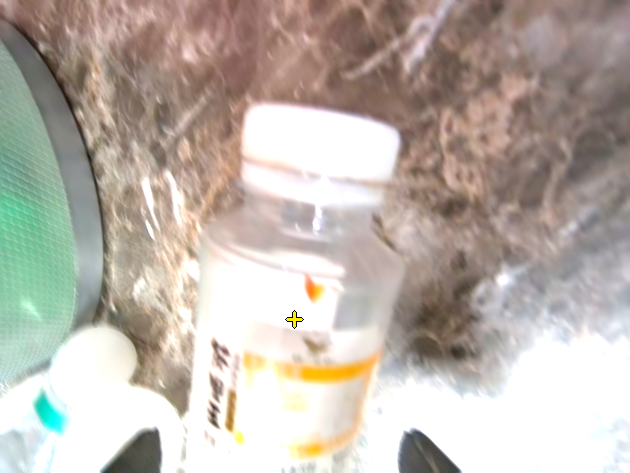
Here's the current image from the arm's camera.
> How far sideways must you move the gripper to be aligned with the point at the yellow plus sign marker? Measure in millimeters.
4 mm to the right
